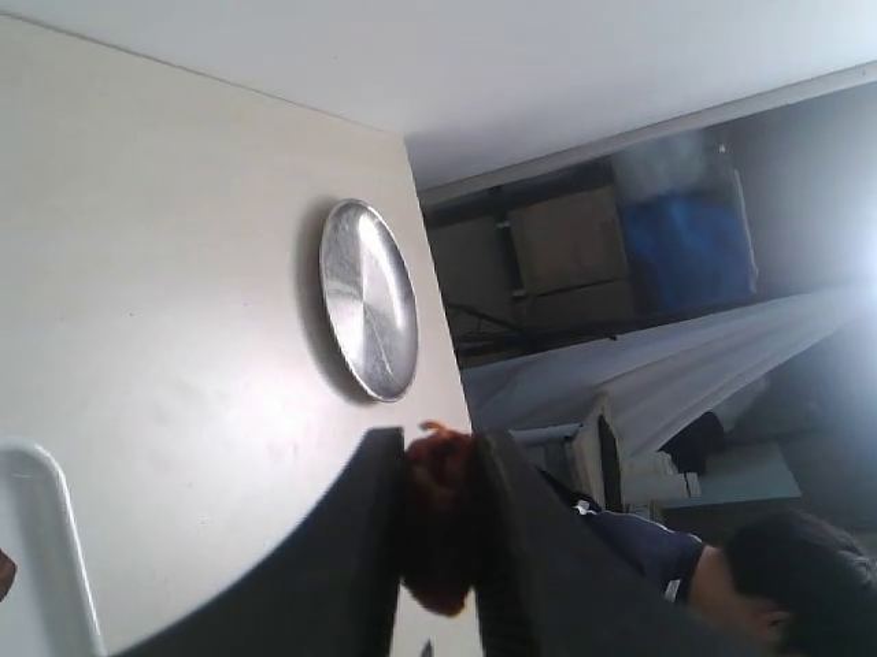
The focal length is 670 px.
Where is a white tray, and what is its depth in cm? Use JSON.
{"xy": [47, 612], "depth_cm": 30.1}
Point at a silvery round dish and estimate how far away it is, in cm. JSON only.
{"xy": [363, 273], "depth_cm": 68.4}
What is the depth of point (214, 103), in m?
0.517
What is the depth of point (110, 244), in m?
0.388
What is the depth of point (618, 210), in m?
3.510
